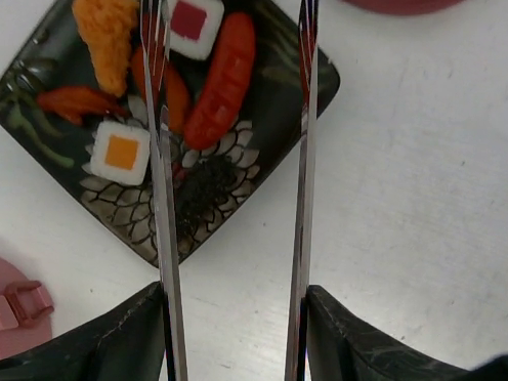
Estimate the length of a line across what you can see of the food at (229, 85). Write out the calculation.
Actual size ≈ 2.8 cm
Edge pixels: (207, 76), (245, 91)
Apparent size = sqrt((245 - 207)^2 + (91 - 76)^2) = 41 px
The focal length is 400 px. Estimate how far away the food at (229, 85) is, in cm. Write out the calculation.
Distance from the camera = focal length * actual size / apparent size = 400 * 2.8 / 41 = 27.3 cm
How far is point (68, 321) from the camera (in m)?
0.338
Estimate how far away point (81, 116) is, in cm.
30.0
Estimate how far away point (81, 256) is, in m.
0.329
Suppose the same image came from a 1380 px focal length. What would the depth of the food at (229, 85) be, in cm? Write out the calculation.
Distance from the camera = focal length * actual size / apparent size = 1380 * 2.8 / 41 = 94.2 cm
